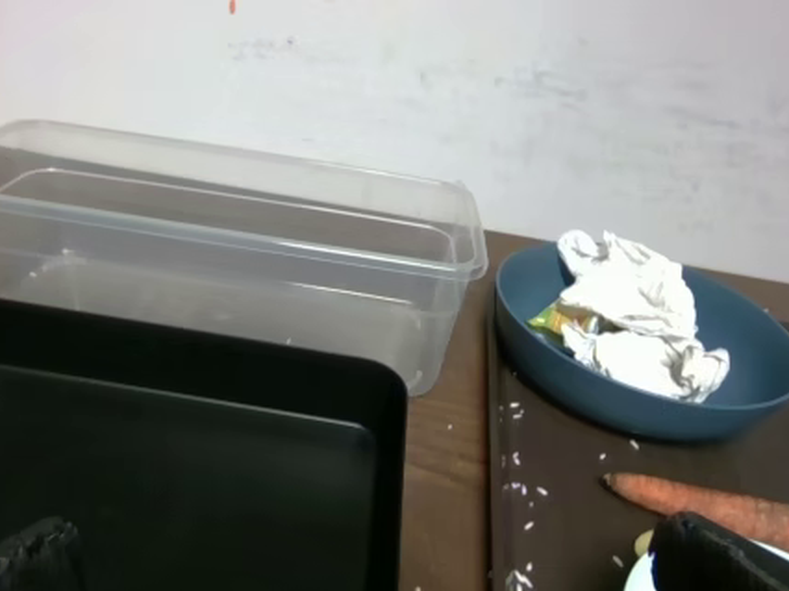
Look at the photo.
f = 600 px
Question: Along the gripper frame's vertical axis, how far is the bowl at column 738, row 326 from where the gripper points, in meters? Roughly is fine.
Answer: 0.11m down.

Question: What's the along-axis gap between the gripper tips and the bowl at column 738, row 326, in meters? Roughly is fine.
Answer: 0.32m.

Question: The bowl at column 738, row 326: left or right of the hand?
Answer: Right.

